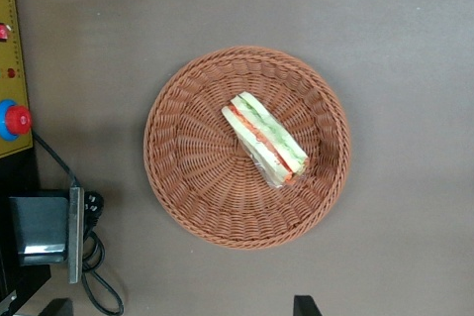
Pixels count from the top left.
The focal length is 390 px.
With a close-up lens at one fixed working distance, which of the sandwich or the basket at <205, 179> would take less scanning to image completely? the sandwich
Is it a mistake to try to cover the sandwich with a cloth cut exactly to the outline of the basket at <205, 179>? no
